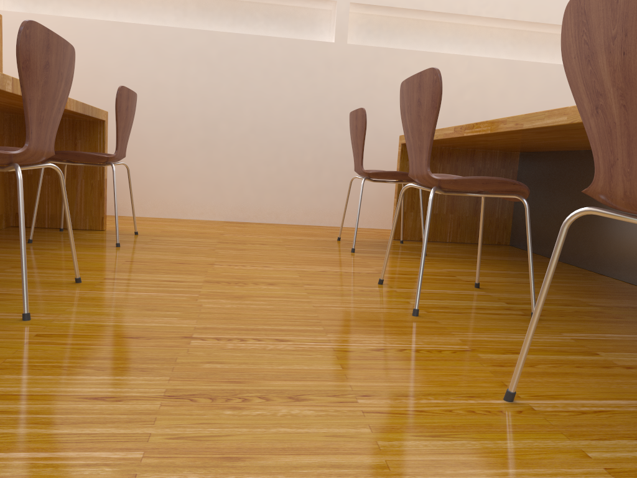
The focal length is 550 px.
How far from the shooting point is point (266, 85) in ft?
11.8

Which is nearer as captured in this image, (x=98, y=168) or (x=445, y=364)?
(x=445, y=364)

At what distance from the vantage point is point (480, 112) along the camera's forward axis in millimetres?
3796

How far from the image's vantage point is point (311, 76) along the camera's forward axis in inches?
142

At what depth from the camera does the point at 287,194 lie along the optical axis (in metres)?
3.70

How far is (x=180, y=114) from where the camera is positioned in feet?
11.6

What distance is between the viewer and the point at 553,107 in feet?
12.7

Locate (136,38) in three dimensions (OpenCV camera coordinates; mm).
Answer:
(-1137, -1249, 3446)

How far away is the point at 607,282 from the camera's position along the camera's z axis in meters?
2.28

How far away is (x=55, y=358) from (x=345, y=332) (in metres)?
0.64

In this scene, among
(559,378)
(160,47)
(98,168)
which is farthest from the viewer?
(160,47)

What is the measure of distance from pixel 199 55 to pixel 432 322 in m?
2.67

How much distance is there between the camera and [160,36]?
11.4ft

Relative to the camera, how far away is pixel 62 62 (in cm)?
144

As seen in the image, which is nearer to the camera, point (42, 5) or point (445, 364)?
point (445, 364)

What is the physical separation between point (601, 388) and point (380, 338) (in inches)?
18.7

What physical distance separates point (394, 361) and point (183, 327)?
1.66 feet

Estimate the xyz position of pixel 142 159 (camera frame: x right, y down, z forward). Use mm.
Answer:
(-1135, -510, 3550)

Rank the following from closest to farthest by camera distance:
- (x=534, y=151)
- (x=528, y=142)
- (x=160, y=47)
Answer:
1. (x=528, y=142)
2. (x=534, y=151)
3. (x=160, y=47)

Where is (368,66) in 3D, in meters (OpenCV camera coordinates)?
(0.33, -1.14, 3.66)

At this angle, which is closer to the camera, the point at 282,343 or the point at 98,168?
the point at 282,343

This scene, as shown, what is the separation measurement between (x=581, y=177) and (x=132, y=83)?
8.75ft

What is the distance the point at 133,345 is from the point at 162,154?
8.50 ft
